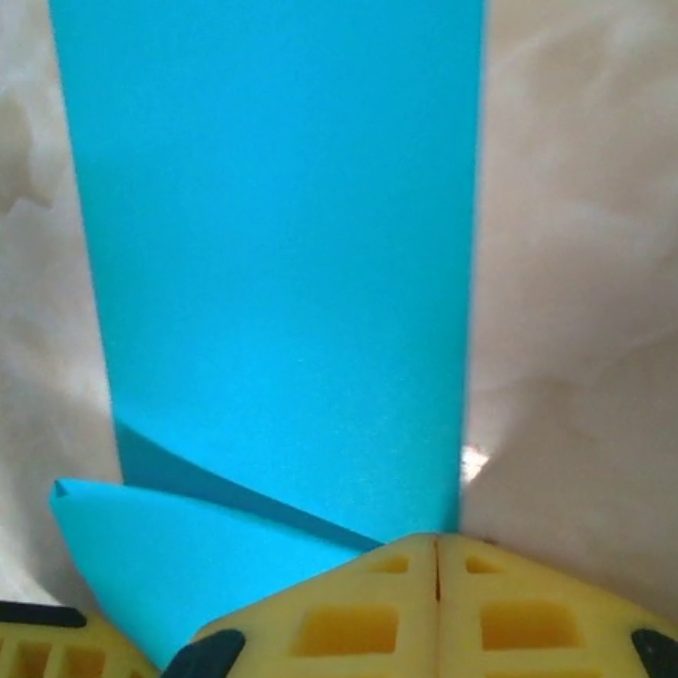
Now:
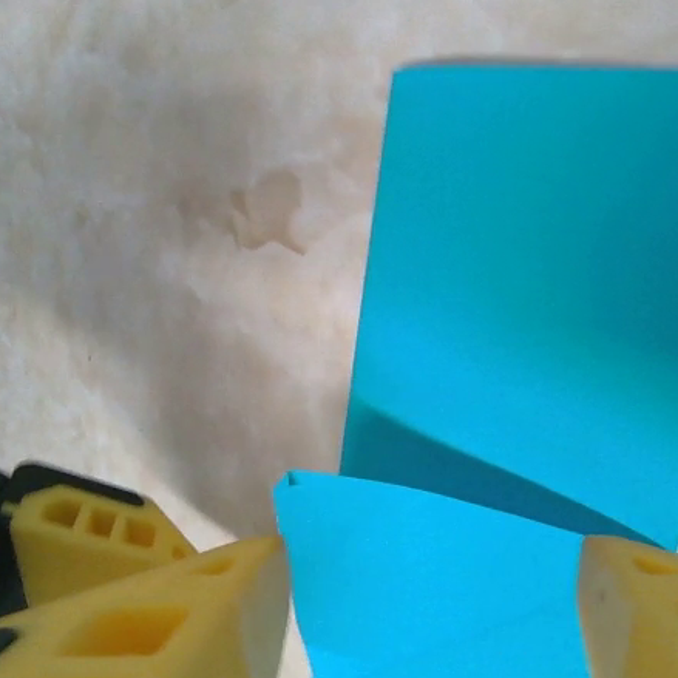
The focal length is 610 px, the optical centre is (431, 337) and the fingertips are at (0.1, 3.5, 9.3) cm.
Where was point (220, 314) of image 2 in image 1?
out of view
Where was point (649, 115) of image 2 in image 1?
out of view
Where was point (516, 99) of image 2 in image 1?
out of view
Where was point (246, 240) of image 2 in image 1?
out of view
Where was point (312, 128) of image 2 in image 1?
[16, 33]
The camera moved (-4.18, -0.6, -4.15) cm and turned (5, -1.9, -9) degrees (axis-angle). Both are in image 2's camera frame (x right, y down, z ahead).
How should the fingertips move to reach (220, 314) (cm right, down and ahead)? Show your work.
In image 1: out of view, so can't triangulate
Depth ≈ 22.5 cm
Right of the camera = (x - centre x) × depth / focal length = (220 - 431) × 22.5 / 610 = -7.8 cm
Down from the camera = (y - centre y) × depth / focal length = (314 - 337) × 22.5 / 610 = -0.8 cm
Offset = (right, down, depth) - fingertips = (-7.8, -0.8, 22.5) - (0.1, 3.5, 9.3) = (-7.9, -4.3, 13.2) cm
Between the fingers? no
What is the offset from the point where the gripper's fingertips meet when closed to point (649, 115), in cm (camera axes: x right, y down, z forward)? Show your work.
In image 1: out of view, so can't triangulate
Depth ≈ 12.4 cm
Right of the camera = (x - centre x) × depth / focal length = (649 - 431) × 12.4 / 610 = 4.4 cm
Down from the camera = (y - centre y) × depth / focal length = (115 - 337) × 12.4 / 610 = -4.5 cm
Offset = (right, down, depth) - fingertips = (4.4, -4.5, 12.4) - (0.1, 3.5, 9.3) = (4.3, -8.0, 3.1) cm
Between the fingers? no
